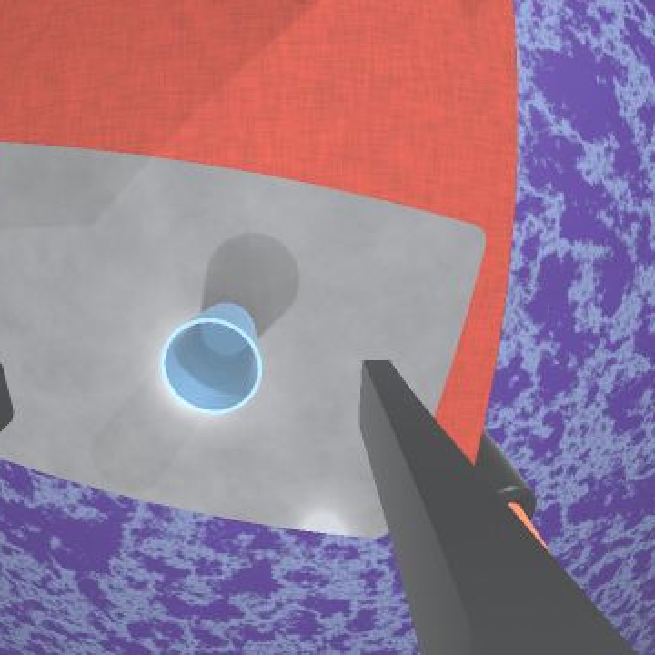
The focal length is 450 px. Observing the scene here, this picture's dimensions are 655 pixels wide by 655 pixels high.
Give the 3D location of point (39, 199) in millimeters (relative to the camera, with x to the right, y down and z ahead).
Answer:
(-268, -121, 349)

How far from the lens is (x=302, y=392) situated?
0.426m

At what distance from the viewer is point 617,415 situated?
132.7 cm

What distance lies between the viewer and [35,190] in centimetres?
34.6

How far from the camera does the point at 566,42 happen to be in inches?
38.30

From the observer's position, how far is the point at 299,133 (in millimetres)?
360

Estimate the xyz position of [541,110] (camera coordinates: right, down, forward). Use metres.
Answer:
(0.588, -0.576, 1.026)

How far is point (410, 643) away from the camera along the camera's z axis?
5.165 ft

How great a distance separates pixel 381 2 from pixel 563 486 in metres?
1.569

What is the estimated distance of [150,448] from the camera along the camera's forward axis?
0.431 meters

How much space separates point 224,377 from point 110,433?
0.543 ft

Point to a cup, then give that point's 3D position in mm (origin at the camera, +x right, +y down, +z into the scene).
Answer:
(213, 361), at (-100, 30, 389)

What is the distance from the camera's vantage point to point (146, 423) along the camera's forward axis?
42.2 cm

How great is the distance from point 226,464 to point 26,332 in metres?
0.250
